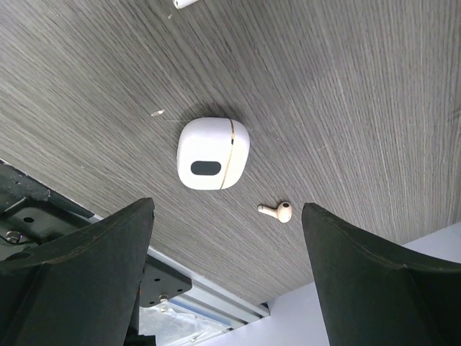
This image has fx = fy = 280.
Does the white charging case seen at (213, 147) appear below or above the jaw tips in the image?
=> The white charging case seen at (213, 147) appears above the jaw tips in the image.
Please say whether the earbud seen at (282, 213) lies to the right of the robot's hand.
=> yep
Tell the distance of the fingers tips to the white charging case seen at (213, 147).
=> About 0.038 m from the white charging case seen at (213, 147).
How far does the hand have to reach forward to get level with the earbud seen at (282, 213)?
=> It's 0.052 m.
